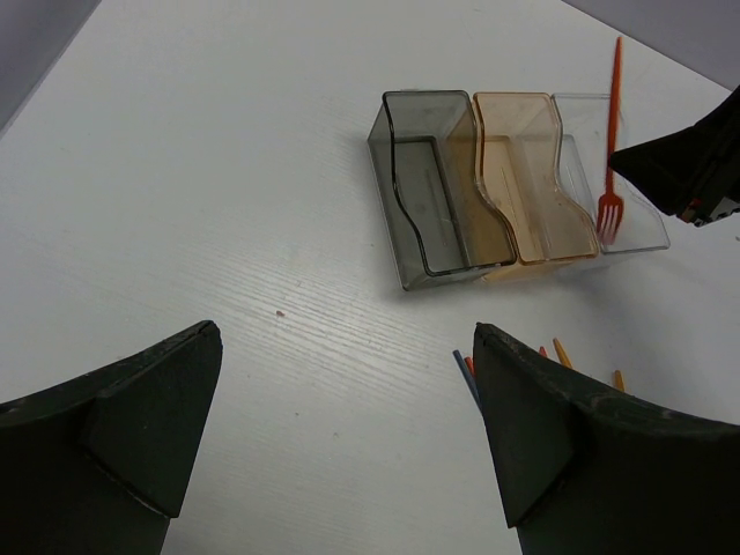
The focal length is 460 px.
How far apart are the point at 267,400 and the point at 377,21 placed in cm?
39.5

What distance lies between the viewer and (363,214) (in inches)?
16.09

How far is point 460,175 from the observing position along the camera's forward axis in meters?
0.420

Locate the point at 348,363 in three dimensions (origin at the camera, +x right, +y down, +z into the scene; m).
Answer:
(-0.010, 0.066, 0.370)

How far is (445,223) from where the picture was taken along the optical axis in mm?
427

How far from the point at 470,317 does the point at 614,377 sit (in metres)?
0.156

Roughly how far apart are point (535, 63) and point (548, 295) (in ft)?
0.906

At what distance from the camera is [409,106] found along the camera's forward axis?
389 mm

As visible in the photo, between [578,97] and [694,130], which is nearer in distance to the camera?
[694,130]

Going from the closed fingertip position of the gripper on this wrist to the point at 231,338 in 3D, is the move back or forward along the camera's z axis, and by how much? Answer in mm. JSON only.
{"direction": "forward", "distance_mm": 203}

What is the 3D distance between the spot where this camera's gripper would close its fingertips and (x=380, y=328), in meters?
0.237

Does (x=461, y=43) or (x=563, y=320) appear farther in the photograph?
(x=461, y=43)

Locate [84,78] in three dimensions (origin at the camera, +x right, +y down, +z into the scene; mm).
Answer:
(-233, -172, 379)

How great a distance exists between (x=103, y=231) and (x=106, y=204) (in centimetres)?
2.4

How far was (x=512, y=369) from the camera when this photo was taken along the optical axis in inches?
4.27

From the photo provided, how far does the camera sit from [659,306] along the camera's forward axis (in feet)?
1.523

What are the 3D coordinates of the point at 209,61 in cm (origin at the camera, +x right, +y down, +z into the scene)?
(-13.8, -20.1, 41.2)

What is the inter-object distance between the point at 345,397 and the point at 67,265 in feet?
0.766

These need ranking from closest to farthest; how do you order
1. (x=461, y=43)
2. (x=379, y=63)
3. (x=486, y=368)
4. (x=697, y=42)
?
(x=486, y=368) → (x=379, y=63) → (x=461, y=43) → (x=697, y=42)

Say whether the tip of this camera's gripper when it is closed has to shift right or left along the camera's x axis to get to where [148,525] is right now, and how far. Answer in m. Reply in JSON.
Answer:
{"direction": "left", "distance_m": 0.042}

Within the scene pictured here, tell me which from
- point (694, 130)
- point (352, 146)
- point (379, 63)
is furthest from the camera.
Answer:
point (379, 63)

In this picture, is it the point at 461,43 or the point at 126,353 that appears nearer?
the point at 126,353

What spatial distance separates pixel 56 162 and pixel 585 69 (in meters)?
0.560

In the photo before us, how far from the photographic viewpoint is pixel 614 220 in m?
0.428

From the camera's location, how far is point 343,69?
1.461 ft

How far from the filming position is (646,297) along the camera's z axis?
464 mm

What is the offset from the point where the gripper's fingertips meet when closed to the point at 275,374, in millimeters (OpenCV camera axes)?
(-61, 55, 204)
